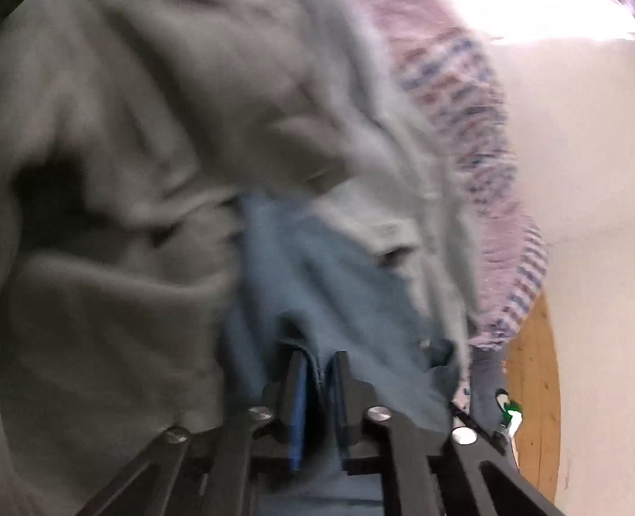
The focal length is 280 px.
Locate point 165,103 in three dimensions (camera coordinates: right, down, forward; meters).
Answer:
(-0.055, -0.059, 0.079)

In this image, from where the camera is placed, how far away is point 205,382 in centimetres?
9.6

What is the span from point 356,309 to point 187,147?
0.170 metres

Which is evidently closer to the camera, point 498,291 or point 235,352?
point 235,352

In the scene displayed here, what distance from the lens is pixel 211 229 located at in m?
0.097

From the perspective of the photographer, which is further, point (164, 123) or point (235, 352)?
point (235, 352)

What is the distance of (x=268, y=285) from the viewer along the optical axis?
0.132 meters

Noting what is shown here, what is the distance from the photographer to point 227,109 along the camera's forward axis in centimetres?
10.9

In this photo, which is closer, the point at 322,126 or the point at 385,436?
the point at 385,436

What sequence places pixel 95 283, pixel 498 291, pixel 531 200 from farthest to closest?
pixel 531 200 > pixel 498 291 > pixel 95 283

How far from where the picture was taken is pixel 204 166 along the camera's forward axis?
0.403 ft

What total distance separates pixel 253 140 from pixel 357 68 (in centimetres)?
26.4

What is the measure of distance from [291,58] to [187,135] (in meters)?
0.092

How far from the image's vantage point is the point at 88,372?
4.4cm

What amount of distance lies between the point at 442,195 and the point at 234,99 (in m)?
0.518

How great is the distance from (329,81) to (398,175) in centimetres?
14.4

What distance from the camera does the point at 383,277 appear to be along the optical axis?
28.4cm

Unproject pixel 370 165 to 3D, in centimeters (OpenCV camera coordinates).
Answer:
(5.7, -10.2, 28.6)

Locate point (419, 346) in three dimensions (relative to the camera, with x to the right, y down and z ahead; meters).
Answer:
(0.127, 0.107, 0.314)

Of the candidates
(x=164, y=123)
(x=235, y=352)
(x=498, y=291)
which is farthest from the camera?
(x=498, y=291)

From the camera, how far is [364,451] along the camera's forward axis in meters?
0.062

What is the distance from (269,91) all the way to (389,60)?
43.6 centimetres

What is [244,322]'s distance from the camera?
0.399ft
